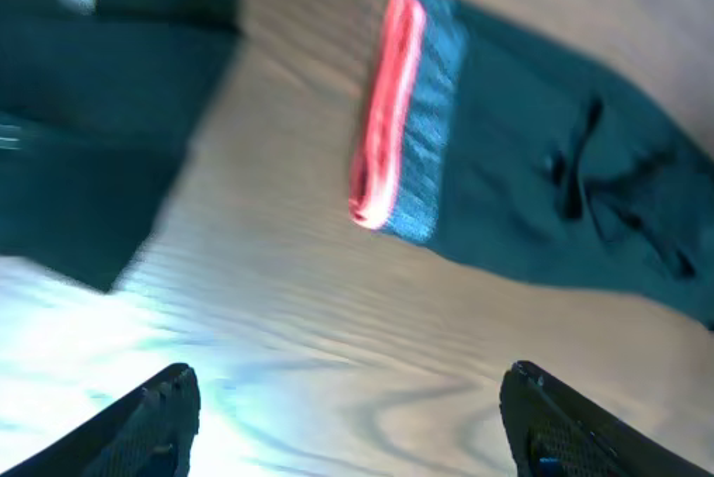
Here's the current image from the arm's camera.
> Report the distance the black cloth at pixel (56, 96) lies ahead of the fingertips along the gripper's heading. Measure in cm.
Around 14.9cm forward.
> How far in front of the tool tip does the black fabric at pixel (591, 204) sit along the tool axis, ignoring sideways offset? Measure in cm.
Looks like 29.0cm.
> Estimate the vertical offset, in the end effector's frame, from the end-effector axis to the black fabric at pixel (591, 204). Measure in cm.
It's 8.6cm down in the gripper's frame.
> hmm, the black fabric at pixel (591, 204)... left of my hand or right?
Right, I think.
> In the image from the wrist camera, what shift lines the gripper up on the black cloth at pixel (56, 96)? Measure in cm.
I'd say 14.0cm left and 3.2cm up.
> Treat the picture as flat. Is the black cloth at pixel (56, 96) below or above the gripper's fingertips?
In the picture, the black cloth at pixel (56, 96) is above the gripper's fingertips.
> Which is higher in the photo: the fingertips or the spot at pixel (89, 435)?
In the photo, the fingertips appear higher than the spot at pixel (89, 435).
